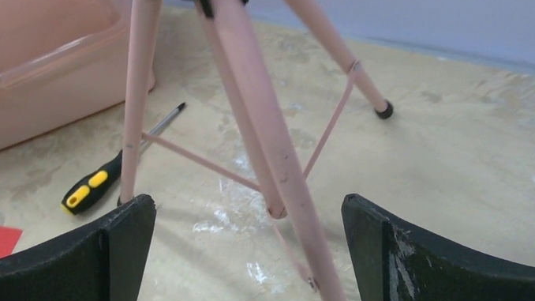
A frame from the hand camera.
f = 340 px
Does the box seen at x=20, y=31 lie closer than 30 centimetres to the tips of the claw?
no

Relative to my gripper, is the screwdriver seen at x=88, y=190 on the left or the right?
left

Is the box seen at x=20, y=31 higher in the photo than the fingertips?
yes

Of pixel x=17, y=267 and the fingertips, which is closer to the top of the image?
the fingertips

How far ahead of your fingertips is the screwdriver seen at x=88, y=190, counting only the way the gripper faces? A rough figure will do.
about 14 centimetres

